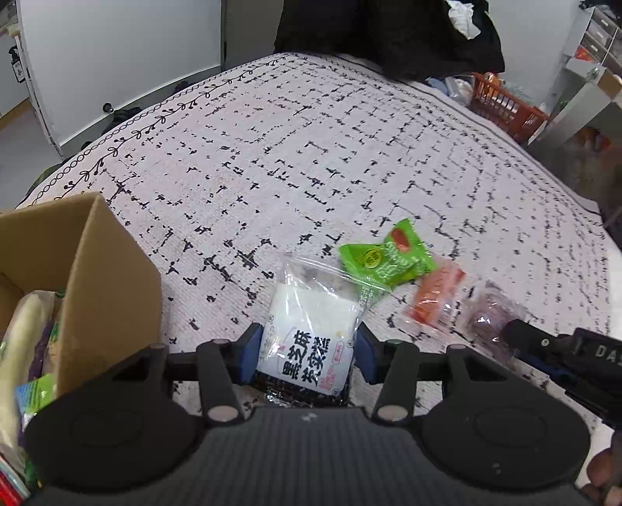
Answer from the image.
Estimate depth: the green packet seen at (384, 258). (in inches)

7.6 inches, roughly.

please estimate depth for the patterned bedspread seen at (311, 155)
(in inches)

10.5 inches.

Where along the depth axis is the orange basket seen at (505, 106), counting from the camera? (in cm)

I'd estimate 35.1 centimetres.

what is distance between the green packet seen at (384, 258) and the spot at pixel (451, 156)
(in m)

It's about 0.195 metres.

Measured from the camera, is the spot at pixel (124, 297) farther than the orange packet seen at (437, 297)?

nope

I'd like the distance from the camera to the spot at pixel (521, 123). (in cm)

Looks like 34.5 centimetres.

